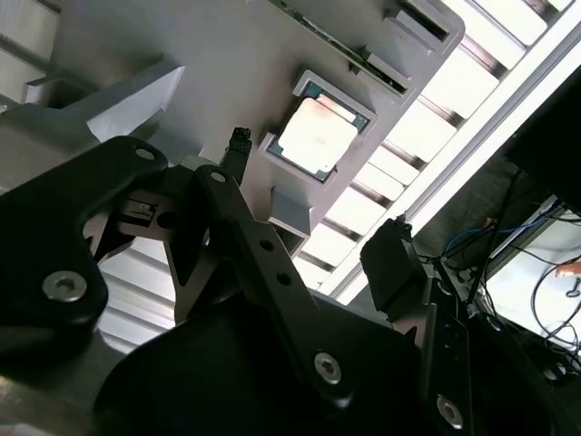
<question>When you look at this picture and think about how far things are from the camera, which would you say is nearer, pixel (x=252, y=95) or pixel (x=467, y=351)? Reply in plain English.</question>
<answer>pixel (x=467, y=351)</answer>
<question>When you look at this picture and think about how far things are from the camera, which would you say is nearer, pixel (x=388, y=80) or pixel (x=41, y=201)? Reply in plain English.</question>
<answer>pixel (x=41, y=201)</answer>
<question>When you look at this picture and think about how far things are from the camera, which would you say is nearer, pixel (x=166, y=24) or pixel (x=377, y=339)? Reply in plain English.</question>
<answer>pixel (x=377, y=339)</answer>
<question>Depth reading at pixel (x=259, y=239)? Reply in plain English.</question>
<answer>That's 9cm.</answer>
